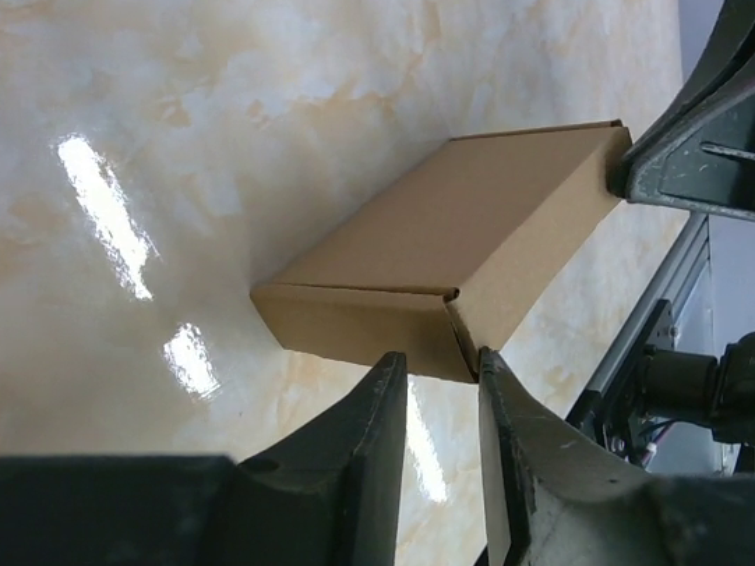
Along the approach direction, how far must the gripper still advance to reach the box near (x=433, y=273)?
0.017 meters.
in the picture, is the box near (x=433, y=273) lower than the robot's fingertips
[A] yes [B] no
[B] no
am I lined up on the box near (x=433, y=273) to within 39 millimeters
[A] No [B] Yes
[B] Yes
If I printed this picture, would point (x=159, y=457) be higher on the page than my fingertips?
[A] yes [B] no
[B] no
